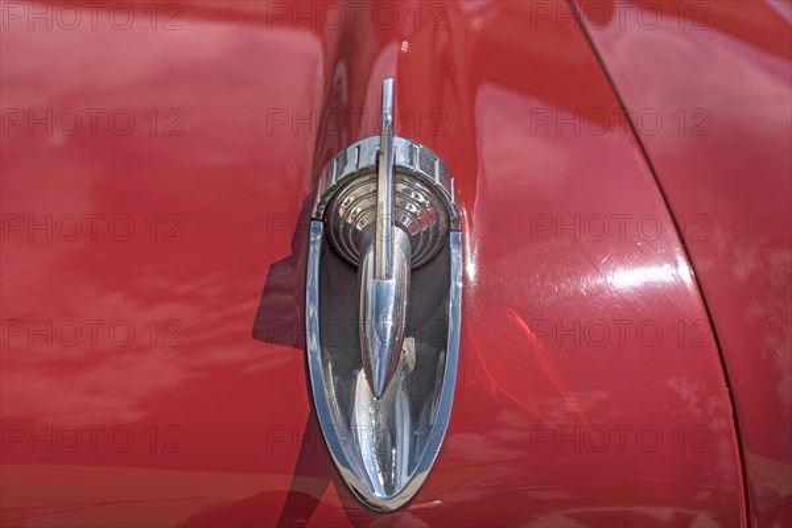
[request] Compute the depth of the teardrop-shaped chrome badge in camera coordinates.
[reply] 33.1 inches
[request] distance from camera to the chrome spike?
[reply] 33.3 inches
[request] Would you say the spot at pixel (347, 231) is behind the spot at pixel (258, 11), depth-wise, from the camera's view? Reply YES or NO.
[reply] NO
